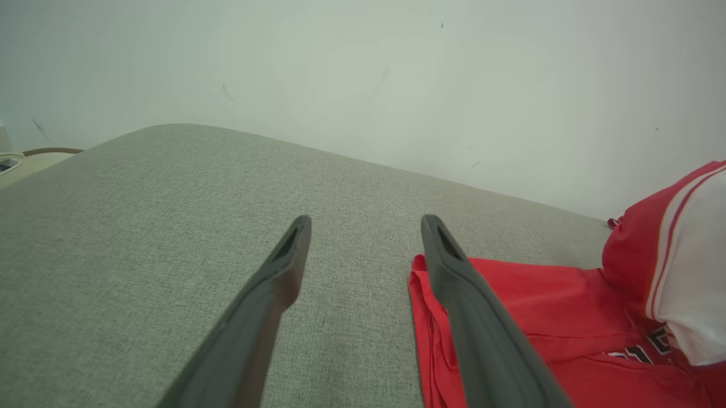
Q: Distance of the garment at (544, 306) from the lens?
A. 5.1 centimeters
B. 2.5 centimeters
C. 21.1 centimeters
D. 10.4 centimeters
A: C. 21.1 centimeters
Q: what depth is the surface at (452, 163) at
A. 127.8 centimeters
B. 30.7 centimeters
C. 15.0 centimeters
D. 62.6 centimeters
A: D. 62.6 centimeters
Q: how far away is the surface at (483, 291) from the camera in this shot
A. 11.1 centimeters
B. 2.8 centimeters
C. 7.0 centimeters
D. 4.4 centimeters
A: C. 7.0 centimeters
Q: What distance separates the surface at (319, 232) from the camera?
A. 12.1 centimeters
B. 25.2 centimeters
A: B. 25.2 centimeters
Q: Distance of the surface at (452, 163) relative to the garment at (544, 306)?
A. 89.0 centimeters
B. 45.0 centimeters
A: B. 45.0 centimeters
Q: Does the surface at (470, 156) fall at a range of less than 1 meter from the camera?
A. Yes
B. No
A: A. Yes
